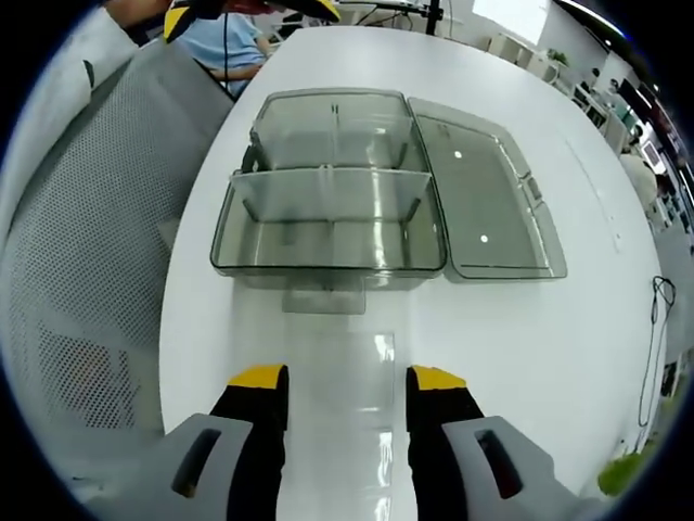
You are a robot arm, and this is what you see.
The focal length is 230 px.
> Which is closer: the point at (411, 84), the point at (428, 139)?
Should be the point at (428, 139).
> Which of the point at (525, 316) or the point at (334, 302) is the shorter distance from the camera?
The point at (334, 302), by the look of it.
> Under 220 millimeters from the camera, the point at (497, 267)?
yes
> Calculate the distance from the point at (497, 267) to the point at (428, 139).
The distance is about 108 millimeters.
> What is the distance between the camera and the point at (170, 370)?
The point at (170, 370) sits about 118 millimeters away.
